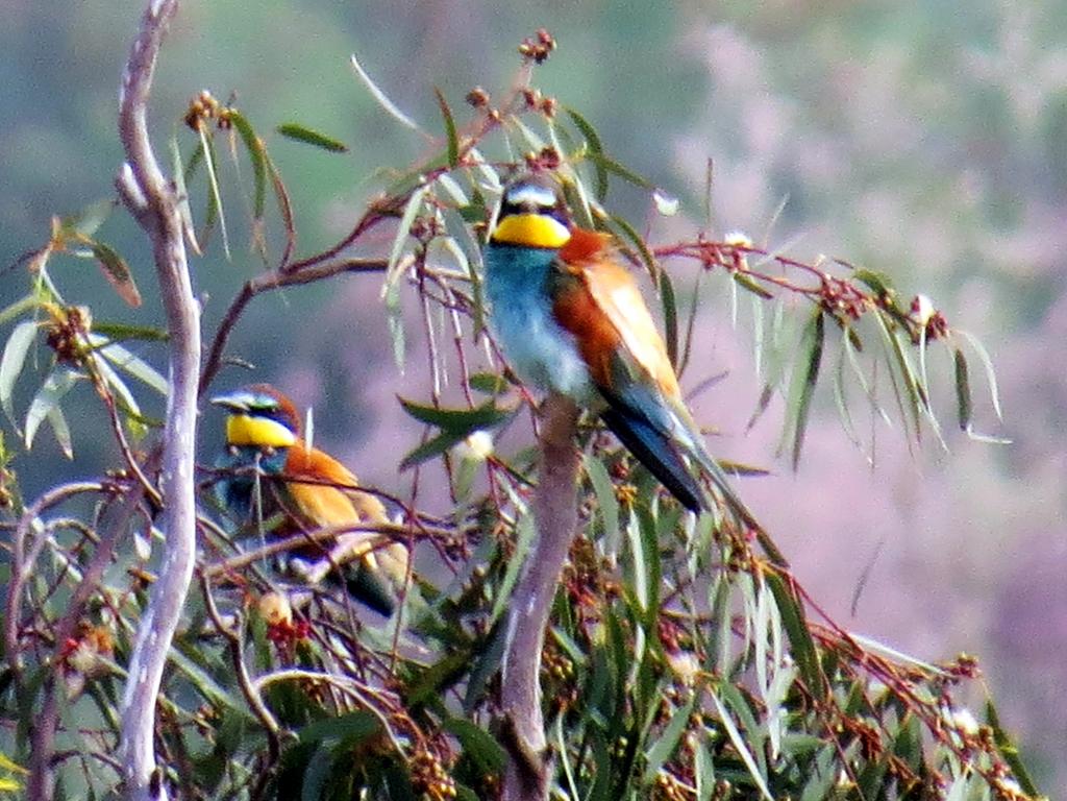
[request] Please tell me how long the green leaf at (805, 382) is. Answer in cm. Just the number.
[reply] 8
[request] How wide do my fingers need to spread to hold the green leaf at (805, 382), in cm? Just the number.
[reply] 1
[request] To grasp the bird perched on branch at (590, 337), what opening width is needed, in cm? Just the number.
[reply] 7
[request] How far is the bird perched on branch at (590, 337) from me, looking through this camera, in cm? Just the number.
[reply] 163
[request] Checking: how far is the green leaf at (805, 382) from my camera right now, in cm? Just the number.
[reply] 163
